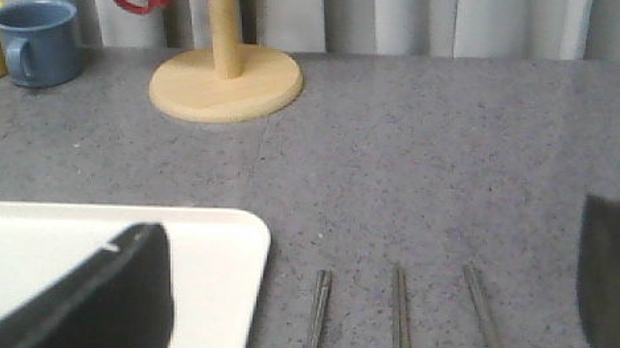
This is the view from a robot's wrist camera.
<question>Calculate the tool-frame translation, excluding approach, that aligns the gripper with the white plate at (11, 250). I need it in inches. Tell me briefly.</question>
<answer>Go 9.6 inches to the left and 7.4 inches down.</answer>
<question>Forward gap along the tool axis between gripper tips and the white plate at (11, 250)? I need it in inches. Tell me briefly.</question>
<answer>The white plate: 10.8 inches.</answer>
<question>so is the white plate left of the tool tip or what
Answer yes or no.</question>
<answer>yes</answer>
